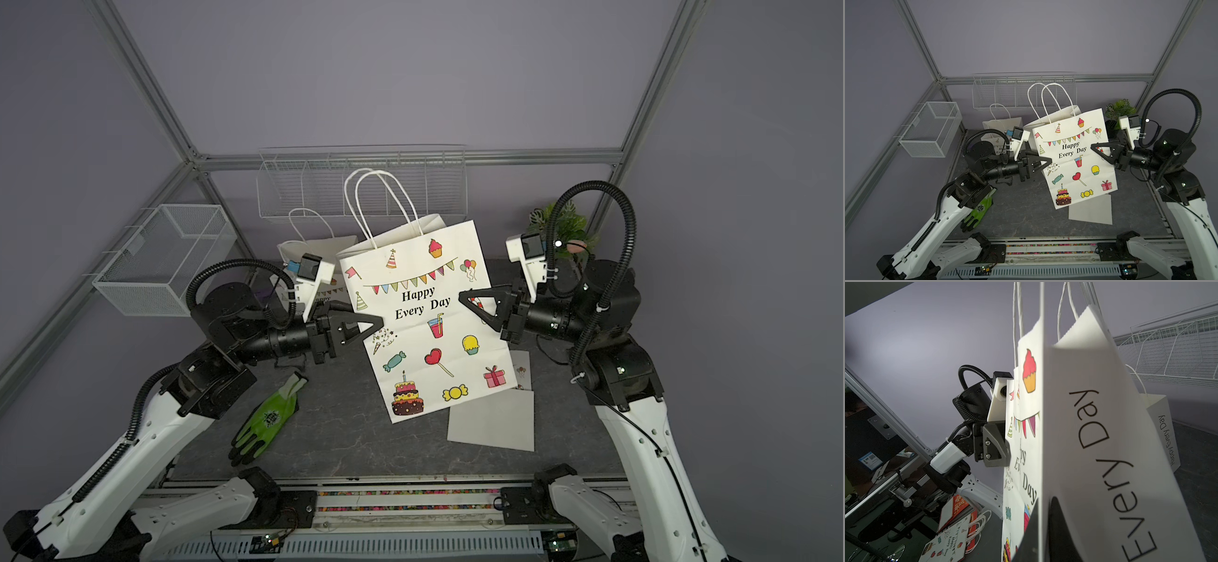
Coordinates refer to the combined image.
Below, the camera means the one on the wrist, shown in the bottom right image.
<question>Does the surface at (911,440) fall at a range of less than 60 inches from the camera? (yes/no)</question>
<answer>yes</answer>
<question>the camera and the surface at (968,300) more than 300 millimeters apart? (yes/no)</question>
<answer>yes</answer>
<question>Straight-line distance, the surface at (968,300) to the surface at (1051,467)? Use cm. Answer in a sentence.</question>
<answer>Measured point to point, the surface at (968,300) and the surface at (1051,467) are 76.7 centimeters apart.</answer>
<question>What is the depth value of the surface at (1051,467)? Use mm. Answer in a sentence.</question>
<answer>The camera is separated from the surface at (1051,467) by 104 millimeters.</answer>
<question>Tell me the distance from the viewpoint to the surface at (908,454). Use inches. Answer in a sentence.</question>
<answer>From the lens, the surface at (908,454) is about 33.1 inches away.</answer>
